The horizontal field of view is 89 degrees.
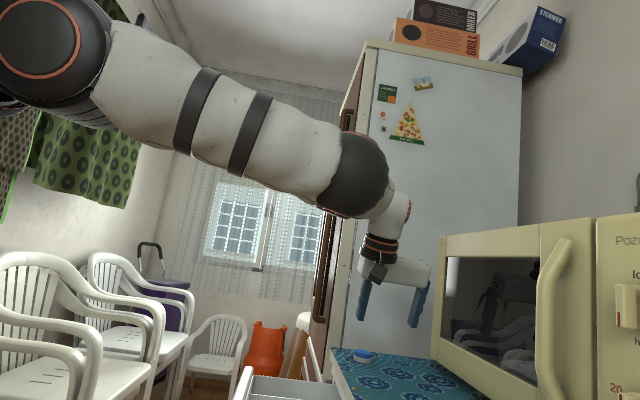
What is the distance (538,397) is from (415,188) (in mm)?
753

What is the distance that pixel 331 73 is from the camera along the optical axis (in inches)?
103.29

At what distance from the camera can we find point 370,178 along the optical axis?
0.298 metres

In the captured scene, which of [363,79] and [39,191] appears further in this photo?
[39,191]

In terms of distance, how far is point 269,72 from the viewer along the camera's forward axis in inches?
107.98

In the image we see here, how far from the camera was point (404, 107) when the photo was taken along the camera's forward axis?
1.146 metres

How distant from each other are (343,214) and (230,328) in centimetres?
242.6

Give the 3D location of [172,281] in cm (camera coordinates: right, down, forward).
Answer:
(-105.4, 58.2, 231.5)

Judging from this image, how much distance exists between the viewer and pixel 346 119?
4.144 ft

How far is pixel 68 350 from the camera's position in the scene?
1007 mm

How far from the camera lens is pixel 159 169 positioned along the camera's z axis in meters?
2.492

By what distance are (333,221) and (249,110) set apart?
932mm

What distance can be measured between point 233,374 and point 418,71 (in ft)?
6.775

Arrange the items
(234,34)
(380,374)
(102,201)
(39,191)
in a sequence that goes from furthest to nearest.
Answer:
1. (234,34)
2. (102,201)
3. (39,191)
4. (380,374)

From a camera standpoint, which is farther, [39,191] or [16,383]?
[39,191]

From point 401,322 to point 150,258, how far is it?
7.260ft

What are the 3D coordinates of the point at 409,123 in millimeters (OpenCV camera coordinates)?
(313, -268, 1134)

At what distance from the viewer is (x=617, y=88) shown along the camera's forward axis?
3.023 feet

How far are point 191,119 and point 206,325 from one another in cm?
245.2

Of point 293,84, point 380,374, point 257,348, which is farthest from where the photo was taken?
point 293,84

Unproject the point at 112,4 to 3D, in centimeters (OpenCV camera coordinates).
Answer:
(-87.3, -82.2, 136.3)

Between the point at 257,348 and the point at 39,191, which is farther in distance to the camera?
the point at 257,348

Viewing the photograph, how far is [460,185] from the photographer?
1117 millimetres
